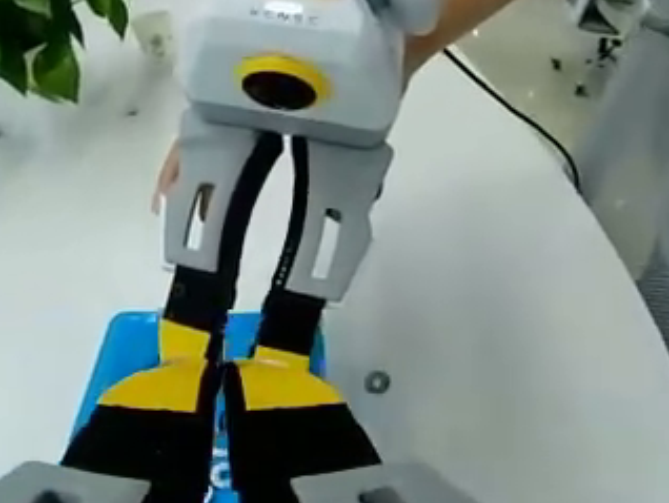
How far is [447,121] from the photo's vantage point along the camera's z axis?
0.480m

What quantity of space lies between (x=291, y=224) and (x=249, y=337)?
0.337 ft

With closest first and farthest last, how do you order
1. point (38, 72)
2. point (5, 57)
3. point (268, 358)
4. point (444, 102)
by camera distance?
point (268, 358), point (5, 57), point (38, 72), point (444, 102)

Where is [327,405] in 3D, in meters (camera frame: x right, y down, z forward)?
(0.000, 0.034, 0.095)

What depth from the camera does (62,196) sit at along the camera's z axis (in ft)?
1.322

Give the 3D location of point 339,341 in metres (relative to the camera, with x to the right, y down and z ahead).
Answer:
(0.005, 0.060, 0.293)

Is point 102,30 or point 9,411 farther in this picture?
point 102,30

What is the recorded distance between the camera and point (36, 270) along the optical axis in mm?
328

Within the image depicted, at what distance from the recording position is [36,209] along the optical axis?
1.268 ft

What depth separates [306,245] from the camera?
164 millimetres

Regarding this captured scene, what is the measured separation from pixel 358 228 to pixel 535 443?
18.6cm

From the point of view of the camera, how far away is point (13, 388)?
0.809 ft

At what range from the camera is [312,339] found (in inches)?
6.46

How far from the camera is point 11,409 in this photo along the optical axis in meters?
0.234

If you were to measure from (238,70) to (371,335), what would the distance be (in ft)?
0.707

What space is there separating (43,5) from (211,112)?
325 millimetres

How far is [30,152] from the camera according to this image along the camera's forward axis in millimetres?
467

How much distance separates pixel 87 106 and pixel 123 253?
1.137 ft

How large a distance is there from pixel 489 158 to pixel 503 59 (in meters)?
2.485

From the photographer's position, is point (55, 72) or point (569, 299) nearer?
point (569, 299)

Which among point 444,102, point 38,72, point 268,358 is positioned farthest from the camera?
point 444,102

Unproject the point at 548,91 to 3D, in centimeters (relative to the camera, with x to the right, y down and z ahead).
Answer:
(123.6, -78.7, 216.2)
